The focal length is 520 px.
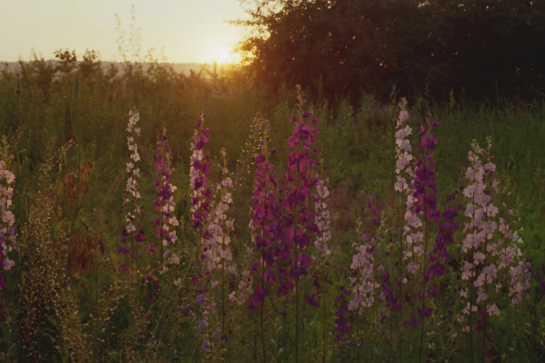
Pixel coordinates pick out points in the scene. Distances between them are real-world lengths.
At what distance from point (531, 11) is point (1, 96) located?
1660 cm

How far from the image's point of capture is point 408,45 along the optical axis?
17059mm

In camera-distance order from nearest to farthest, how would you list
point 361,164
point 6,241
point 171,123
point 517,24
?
point 6,241, point 361,164, point 171,123, point 517,24

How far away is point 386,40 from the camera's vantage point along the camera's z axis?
1635cm

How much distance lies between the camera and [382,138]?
963 cm

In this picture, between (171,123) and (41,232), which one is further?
(171,123)

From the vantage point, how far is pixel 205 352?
8.88 feet

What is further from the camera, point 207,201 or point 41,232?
point 207,201

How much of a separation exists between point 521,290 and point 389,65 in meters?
14.2

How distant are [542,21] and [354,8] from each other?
680 cm

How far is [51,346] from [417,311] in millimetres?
2399

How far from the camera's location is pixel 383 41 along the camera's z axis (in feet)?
53.3

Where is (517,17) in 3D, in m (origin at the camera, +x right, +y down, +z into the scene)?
(8.45, -5.67, 17.53)

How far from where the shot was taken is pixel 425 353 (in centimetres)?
338

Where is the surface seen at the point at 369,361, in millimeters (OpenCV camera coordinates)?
(580, 1072, 3130)

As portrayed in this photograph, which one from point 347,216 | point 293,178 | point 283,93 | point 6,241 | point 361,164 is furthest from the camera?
point 283,93

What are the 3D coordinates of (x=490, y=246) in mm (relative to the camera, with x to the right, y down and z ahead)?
(1280, 383, 3029)

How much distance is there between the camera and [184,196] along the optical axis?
4.36 m

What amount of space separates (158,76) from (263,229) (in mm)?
10185

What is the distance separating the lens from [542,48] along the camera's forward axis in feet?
60.7

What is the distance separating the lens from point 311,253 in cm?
512

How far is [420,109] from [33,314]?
11.0m
